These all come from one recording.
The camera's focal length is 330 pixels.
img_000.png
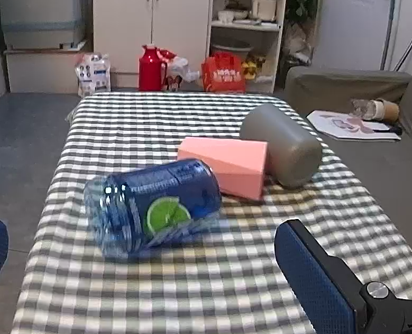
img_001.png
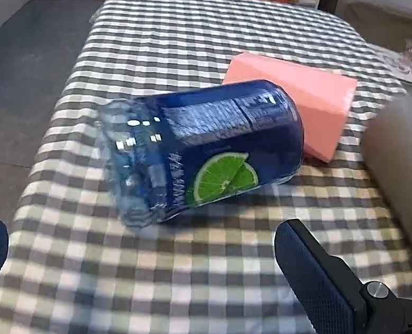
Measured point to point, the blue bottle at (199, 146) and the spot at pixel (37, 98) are 1043 mm apart.
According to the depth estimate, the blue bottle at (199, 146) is 154 mm from the camera.
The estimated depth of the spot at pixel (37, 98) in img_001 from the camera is 996 mm.
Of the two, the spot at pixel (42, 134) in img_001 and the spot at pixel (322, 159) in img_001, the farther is the spot at pixel (42, 134) in img_001.
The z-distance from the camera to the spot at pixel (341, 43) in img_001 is 413 mm.
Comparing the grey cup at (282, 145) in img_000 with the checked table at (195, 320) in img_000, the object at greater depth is the grey cup.
